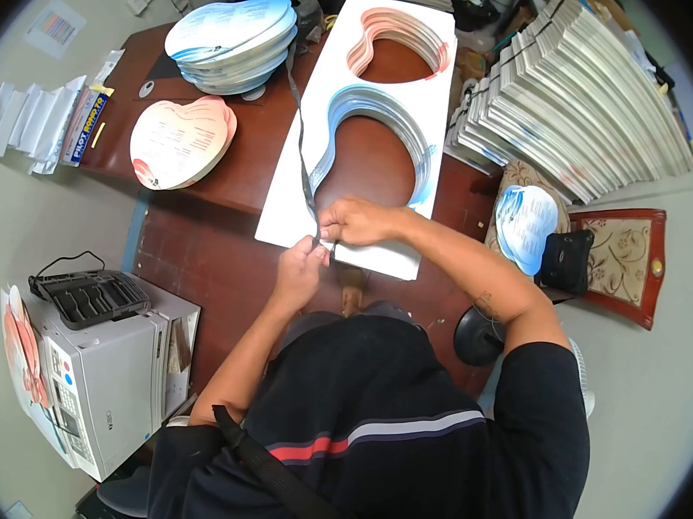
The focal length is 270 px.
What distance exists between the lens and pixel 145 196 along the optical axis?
1.22 metres

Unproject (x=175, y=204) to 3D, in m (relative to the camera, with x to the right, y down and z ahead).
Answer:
(-0.986, -0.335, 1.291)

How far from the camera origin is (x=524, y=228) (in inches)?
32.72

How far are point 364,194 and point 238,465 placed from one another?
1.759 feet

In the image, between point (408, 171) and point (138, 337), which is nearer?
point (408, 171)

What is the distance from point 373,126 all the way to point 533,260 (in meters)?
0.77

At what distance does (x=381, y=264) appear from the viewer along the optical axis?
17.18 inches

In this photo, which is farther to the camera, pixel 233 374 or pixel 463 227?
pixel 463 227

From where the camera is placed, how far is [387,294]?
1404mm

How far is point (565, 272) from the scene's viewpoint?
0.70 metres

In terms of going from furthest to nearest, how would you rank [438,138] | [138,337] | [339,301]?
[339,301]
[138,337]
[438,138]

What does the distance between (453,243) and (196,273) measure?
1358mm

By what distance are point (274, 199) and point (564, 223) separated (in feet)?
3.85

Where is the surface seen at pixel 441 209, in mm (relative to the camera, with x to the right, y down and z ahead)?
(560, -297, 1483)

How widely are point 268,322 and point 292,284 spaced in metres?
0.07

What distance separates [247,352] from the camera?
34.6 centimetres

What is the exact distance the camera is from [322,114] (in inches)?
17.18

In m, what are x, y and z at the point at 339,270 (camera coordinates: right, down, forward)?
(-0.034, 0.055, 1.292)

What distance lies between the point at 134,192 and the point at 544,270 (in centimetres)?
205.9

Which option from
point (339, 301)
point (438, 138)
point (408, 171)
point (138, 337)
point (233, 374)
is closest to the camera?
point (233, 374)

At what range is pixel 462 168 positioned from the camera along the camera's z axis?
131.1cm

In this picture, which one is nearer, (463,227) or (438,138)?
(438,138)

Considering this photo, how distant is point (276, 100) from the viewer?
0.56 metres
